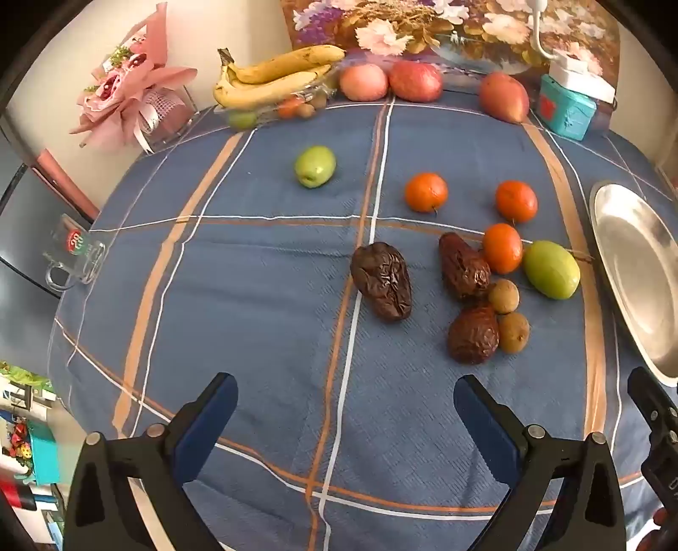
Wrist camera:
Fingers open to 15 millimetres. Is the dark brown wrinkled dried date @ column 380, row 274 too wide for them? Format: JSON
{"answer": true}
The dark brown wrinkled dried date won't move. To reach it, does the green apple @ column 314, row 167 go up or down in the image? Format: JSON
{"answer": "down"}
